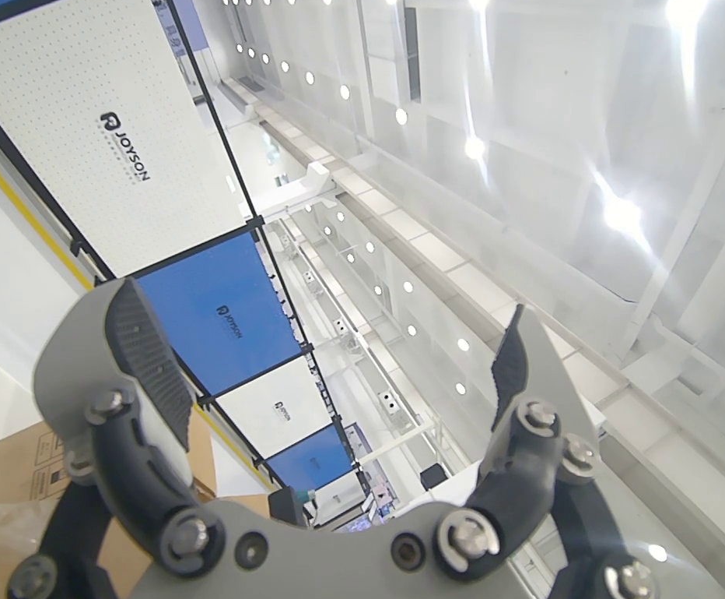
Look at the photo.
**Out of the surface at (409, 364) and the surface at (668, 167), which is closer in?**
The surface at (668, 167) is closest.

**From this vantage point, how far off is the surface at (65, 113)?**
The camera is 1.69 m from the surface at (65, 113).

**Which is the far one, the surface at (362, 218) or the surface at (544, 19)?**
Probably the surface at (362, 218).

